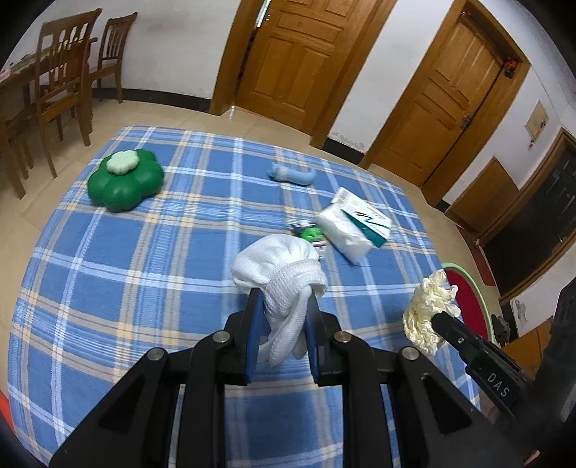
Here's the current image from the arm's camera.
### Please compute the straight-line distance between the green clover-shaped case at column 124, row 180 and the point at column 282, row 157. [inches] Round it. Reply in plain English.
My estimate is 9 inches.

### I'd like the distance from the camera to the green clover-shaped case at column 124, row 180. [inches] Round it. Reply in plain English.
Roughly 7 inches from the viewpoint.

### Could you estimate how much farther the tabletop at column 107, row 287 is from the camera than the white sock at column 284, row 284 (inches)? Round it. Reply in plain English.
1 inch farther.

### Of the two, the point at column 133, row 84 and the point at column 183, row 193, which one is farther back? Reply in plain English.
Probably the point at column 133, row 84.

### How far does the point at column 300, row 397 lie from the point of view of this shot (inches)? Round it. Reply in plain English.
Maybe 5 inches.

### distance from camera to the point at column 130, row 234 (inches)? Round it. Reply in plain English.
It's about 7 inches away.

### Of the point at column 282, row 157 and the point at column 314, row 404, which has the smaller depth? Reply in plain English.
Looks like the point at column 314, row 404.

### How far does the point at column 137, row 143 lie from the point of view of this shot (inches)? Round it. Reply in plain English.
It's 10 inches away.

